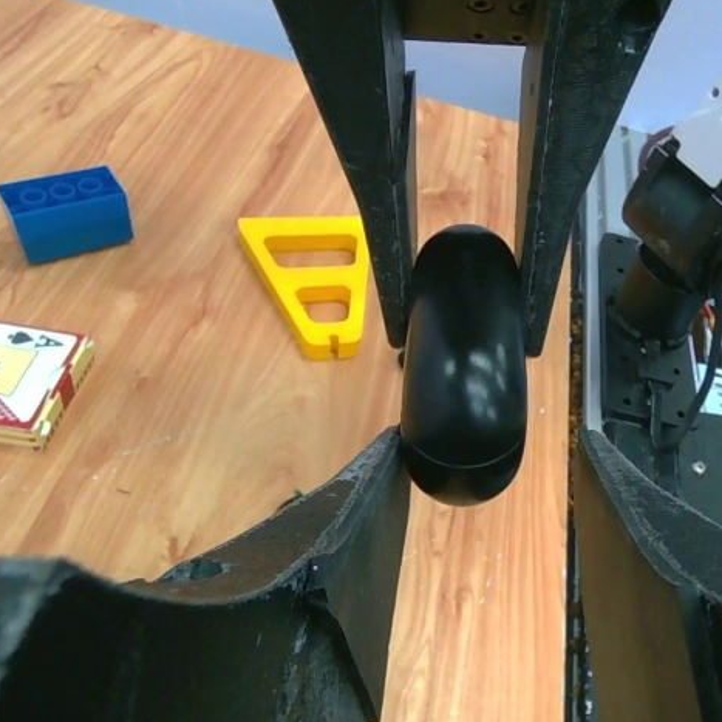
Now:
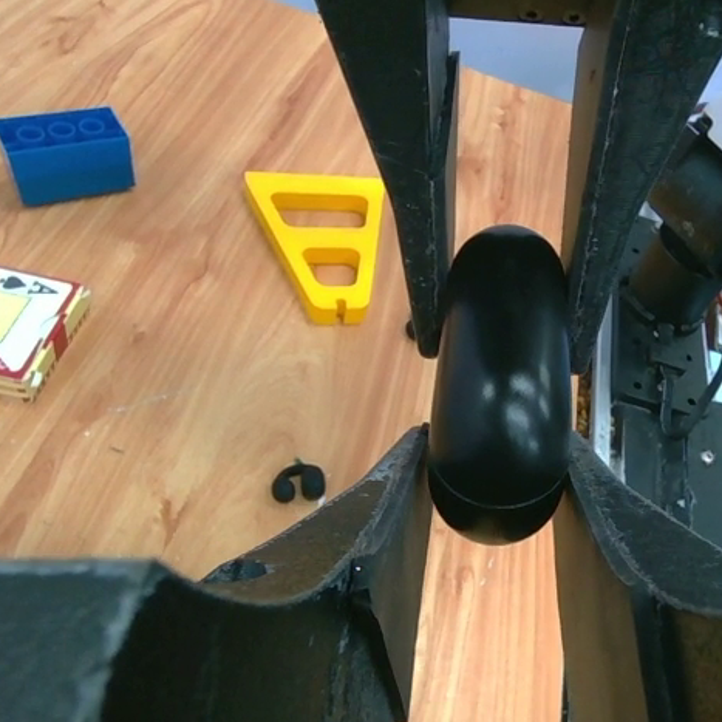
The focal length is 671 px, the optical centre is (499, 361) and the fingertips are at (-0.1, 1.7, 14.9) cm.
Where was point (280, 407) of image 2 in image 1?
[279, 442]
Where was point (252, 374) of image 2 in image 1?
[252, 412]
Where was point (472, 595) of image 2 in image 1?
[471, 615]
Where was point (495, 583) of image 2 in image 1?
[494, 602]
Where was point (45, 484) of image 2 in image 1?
[57, 528]
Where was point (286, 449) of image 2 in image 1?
[287, 482]
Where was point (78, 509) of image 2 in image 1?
[88, 550]
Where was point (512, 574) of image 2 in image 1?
[510, 592]
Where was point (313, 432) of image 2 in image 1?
[311, 464]
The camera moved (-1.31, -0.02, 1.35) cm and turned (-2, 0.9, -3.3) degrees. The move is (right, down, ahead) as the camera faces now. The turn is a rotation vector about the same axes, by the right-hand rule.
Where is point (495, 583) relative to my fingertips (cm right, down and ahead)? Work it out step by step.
In image 1: (494, 602)
Lens distortion: small
Without the rotation = (494, 602) rotated by (2, -0.9, 3.3) degrees = (471, 575)
Disparity in x = 471 - 495 = -24 px
Pixels from centre = 471 - 499 = -28 px
Depth = (focal length * move right - pixels from centre * move ahead) / disparity = (671 * (-1.31) - (-28) * 1.35) / (-24) = (-879.01 - (-37.8)) / (-24) = -841.21 / (-24) = 35.1 cm
Right of the camera = (x - centre x) * depth / focal length = (495 - 499) * 35.1 / 671 = -0.2 cm
Down from the camera = (y - centre y) * depth / focal length = (583 - 361) * 35.1 / 671 = 11.6 cm
From the fingertips = (right, down, depth) - fingertips = (-0.2, 11.6, 35.1) - (-0.1, 1.7, 14.9) = (-0.1, 9.9, 20.2) cm
Between the fingers? no
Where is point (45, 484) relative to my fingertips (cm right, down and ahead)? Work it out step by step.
In image 1: (57, 528)
Lens distortion: small
Without the rotation = (57, 528) rotated by (2, -0.9, 3.3) degrees = (37, 479)
Disparity in x = 37 - 45 = -8 px, too small to triangulate
Estimated depth: about 31.0 cm
Right of the camera: about -21.2 cm
Down from the camera: about 5.8 cm
From the fingertips = (right, down, depth) - fingertips = (-21.2, 5.8, 31.0) - (-0.1, 1.7, 14.9) = (-21.1, 4.1, 16.1) cm
Between the fingers? no
